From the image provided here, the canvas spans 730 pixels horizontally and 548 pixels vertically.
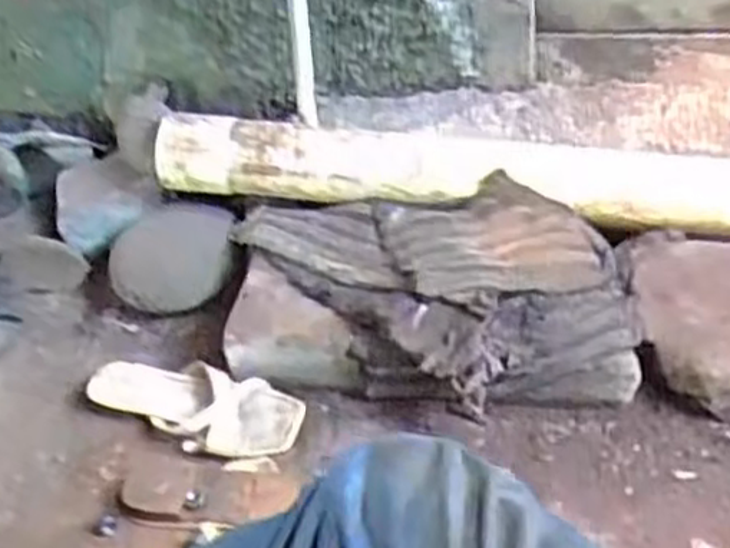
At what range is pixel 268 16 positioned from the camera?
119.4cm

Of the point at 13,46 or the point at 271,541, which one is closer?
the point at 271,541

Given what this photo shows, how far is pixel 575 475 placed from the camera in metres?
0.903

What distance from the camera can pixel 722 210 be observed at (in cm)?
102.3

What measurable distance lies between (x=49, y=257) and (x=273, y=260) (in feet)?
0.944

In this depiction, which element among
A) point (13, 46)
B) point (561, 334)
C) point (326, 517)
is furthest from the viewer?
point (13, 46)

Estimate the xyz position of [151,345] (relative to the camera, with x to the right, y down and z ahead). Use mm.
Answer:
(-246, 82, 1113)

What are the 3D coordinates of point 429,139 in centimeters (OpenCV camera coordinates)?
(7.5, -15.6, 112.7)

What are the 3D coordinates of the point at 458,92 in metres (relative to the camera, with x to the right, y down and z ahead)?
(0.117, -0.227, 1.212)

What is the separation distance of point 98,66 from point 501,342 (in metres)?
0.708

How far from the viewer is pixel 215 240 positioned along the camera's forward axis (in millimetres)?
1167

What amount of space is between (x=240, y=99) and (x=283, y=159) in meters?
0.206

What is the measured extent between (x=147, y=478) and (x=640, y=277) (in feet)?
1.751

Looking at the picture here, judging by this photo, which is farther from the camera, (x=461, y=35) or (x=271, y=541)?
(x=461, y=35)

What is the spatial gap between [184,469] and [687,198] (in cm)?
58.8

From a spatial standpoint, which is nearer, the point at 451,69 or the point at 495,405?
the point at 495,405

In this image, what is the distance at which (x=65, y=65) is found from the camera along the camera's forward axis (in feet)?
4.319

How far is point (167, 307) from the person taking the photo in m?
1.142

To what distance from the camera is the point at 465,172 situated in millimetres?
1078

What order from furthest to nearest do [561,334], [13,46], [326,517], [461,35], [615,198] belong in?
[13,46] → [461,35] → [615,198] → [561,334] → [326,517]

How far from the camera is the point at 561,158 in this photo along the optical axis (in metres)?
1.092

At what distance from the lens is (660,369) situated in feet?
3.123

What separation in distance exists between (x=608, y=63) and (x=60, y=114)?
74.3cm
